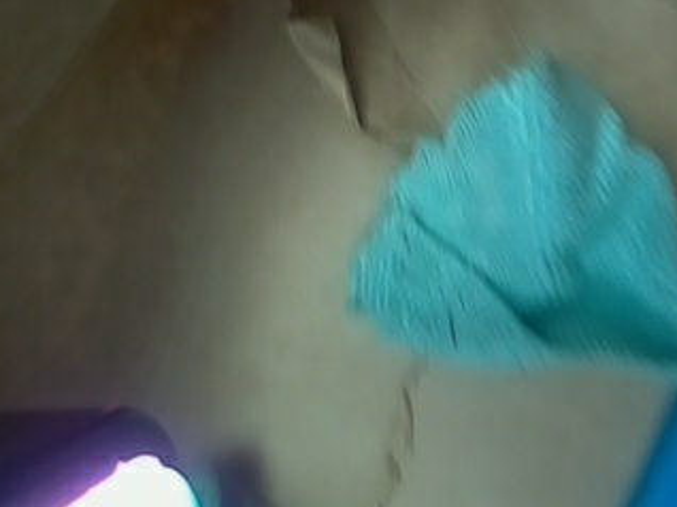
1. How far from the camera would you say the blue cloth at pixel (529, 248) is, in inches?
About 5.9 in from the camera.
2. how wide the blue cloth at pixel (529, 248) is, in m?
Roughly 0.069 m.
